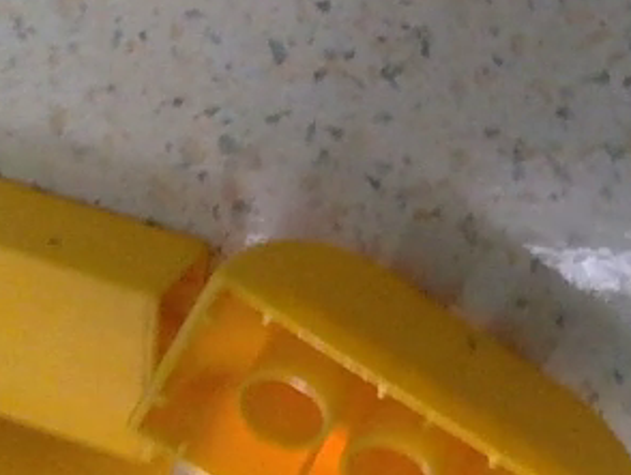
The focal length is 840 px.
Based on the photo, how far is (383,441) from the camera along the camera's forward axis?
104 mm

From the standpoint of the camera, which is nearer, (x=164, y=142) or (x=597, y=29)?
(x=597, y=29)

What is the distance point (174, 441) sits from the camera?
117mm

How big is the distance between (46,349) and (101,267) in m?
0.02

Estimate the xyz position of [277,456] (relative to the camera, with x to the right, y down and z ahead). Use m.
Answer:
(-0.005, 0.029, 0.116)

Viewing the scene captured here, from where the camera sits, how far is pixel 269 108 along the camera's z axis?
11.3cm

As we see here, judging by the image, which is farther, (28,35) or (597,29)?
(28,35)

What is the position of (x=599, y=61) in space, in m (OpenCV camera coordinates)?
(0.033, -0.021, 0.095)

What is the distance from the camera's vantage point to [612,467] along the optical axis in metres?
0.10

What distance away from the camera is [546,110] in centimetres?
10.0

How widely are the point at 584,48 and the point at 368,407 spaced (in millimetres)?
52

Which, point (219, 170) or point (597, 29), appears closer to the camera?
point (597, 29)

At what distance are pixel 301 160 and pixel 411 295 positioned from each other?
24 millimetres

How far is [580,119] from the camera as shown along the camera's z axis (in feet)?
0.33

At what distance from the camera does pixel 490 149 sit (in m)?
0.10

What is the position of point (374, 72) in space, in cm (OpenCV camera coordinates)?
(0.8, -2.1, 10.6)

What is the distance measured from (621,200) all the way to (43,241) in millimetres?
77

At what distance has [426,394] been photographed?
0.10 metres

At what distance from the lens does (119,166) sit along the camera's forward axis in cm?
12.6

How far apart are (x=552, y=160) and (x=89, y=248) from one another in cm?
6.4
